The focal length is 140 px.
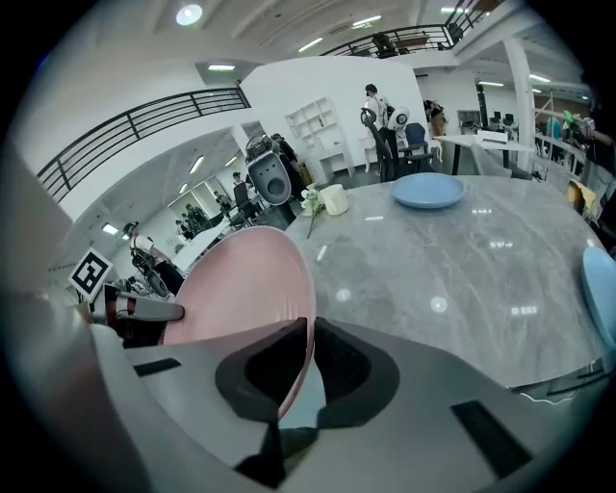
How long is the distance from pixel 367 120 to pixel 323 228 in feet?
4.115

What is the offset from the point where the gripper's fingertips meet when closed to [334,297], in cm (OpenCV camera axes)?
(5.5, 4.7, 18.2)

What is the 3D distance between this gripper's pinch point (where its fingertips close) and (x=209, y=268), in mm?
169

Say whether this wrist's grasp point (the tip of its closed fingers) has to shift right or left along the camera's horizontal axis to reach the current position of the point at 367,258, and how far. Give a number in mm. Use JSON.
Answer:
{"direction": "right", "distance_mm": 138}

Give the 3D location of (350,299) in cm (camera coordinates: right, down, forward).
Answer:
(7.7, 10.0, 26.9)

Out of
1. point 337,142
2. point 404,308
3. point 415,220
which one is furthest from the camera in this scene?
point 337,142

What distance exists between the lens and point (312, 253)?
42.2 cm

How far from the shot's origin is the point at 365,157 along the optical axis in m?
2.838

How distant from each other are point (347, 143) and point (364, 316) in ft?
12.342

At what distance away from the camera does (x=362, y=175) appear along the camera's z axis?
2857 millimetres

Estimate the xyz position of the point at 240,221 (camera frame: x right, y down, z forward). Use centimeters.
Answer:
(-132.1, -49.6, 252.0)

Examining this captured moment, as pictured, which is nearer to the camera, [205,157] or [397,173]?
[397,173]

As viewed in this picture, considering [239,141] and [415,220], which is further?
[239,141]

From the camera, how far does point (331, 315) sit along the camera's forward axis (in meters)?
0.261

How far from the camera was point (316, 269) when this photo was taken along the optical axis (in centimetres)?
37.0

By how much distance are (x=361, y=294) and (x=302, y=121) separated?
4.052 meters

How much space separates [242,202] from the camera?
254.0 centimetres

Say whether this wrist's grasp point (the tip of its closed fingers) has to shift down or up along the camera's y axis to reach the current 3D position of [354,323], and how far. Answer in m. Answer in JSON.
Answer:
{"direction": "down", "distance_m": 0.078}

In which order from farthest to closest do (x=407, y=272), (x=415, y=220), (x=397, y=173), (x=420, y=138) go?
(x=420, y=138) > (x=397, y=173) > (x=415, y=220) > (x=407, y=272)

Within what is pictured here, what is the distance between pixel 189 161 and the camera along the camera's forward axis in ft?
10.551

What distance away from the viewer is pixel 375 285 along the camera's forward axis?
26.8 centimetres

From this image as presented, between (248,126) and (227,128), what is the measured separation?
0.831 m

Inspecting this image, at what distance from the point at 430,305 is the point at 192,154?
5309 millimetres

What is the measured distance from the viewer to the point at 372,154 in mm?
2794

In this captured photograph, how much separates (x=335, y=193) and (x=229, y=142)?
5.455 metres

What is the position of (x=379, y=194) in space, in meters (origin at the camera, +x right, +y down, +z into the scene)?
(0.266, -0.208, 0.513)

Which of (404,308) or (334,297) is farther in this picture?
(334,297)
